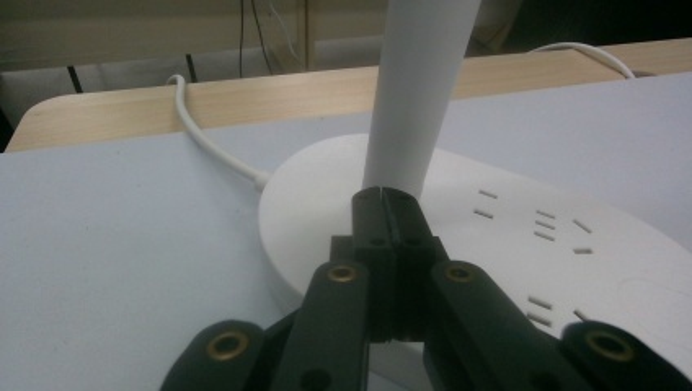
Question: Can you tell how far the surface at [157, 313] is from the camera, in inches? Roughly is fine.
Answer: Roughly 5in.

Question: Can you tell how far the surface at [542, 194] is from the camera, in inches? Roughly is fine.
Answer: Roughly 6in.

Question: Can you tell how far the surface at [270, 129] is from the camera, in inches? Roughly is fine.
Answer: Roughly 9in.

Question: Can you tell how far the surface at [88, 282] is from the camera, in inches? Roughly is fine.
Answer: Roughly 6in.

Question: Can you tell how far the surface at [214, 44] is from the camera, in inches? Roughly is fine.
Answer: Roughly 46in.

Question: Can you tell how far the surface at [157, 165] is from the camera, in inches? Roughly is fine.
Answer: Roughly 8in.

